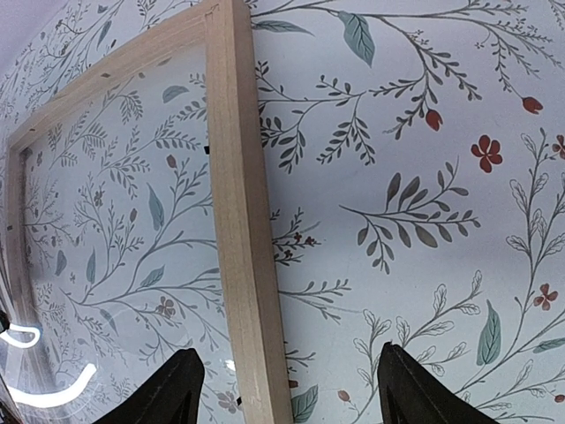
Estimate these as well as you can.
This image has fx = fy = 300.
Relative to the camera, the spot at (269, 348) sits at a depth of 14.1 centimetres.
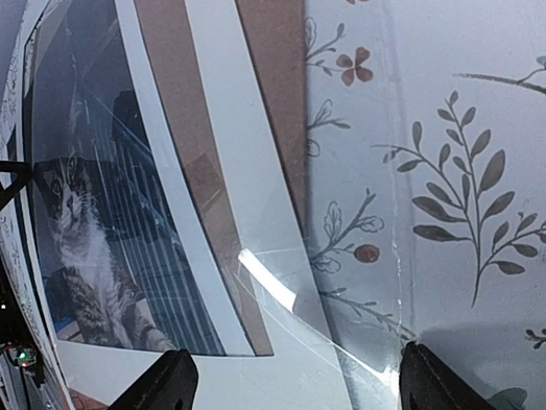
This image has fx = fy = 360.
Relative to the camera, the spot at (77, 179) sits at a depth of 20.6 centimetres.
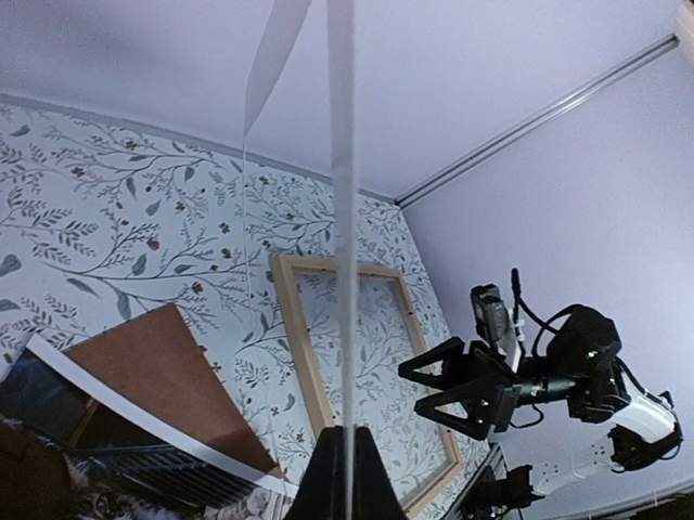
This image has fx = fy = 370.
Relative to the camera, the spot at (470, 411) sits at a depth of 32.6 centimetres.
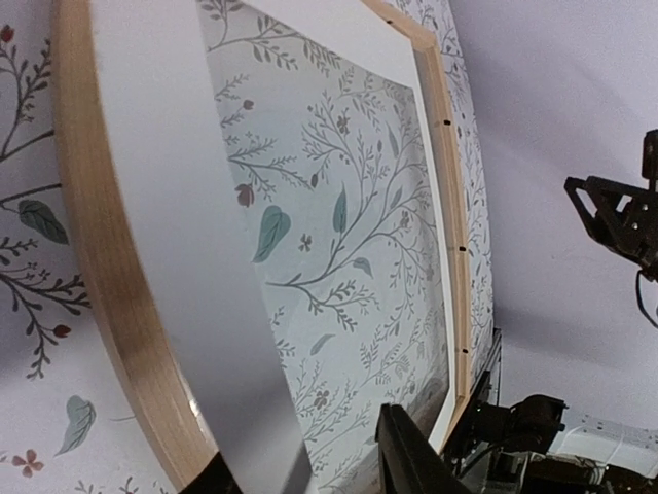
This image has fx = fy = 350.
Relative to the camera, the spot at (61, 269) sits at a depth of 10.1 centimetres.
